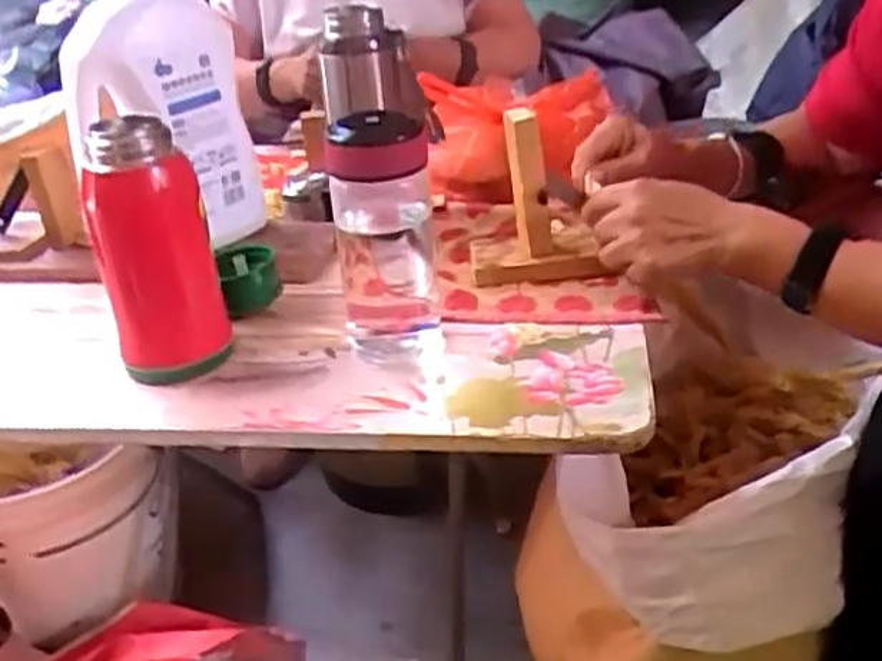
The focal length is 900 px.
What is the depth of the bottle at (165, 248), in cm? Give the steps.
Edge pixels: (119, 117), (187, 381)
True size: about 20.3 cm
Size in the image = sqrt((187 - 119)^2 + (381 - 117)^2) = 273 px
Distance = focal length * true size / size in the image = 900 * 20.3 / 273 = 66.9 cm
